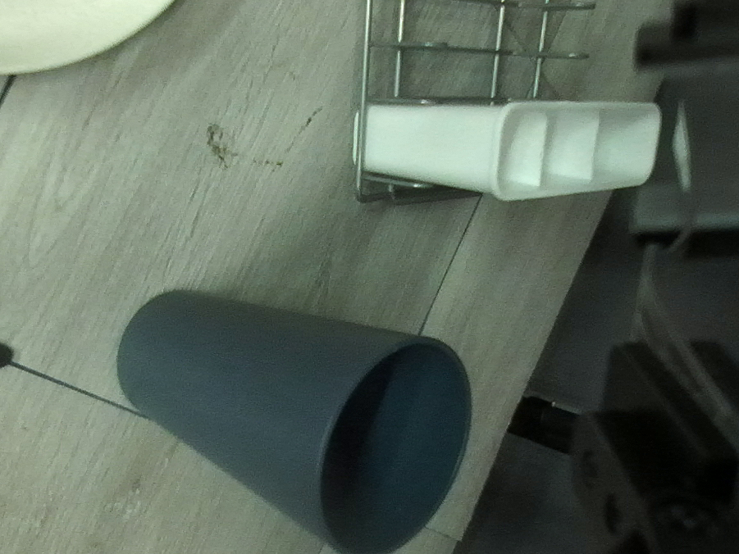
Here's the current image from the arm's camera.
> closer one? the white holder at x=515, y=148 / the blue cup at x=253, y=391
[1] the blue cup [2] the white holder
[1] the blue cup
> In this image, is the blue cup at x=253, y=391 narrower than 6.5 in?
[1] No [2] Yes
[2] Yes
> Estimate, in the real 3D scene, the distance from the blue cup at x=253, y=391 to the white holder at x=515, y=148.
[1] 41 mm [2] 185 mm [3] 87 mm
[2] 185 mm
